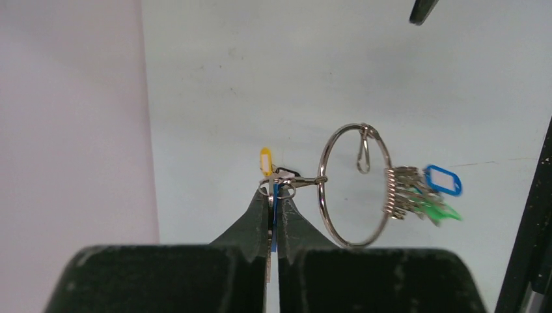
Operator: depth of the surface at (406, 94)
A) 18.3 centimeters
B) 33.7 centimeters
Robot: B)
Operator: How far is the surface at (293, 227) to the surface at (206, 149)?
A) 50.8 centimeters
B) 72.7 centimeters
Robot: A)
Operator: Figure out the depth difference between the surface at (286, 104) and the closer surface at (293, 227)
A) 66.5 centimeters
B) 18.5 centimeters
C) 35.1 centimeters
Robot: C)
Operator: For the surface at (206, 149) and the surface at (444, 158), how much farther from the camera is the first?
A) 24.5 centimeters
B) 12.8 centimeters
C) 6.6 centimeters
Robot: A)
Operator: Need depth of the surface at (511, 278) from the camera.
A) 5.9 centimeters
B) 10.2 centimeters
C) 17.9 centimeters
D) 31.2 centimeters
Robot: D)
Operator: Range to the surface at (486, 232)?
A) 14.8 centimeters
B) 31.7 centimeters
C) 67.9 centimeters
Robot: B)
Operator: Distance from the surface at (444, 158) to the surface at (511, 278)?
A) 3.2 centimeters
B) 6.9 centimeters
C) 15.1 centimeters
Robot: C)
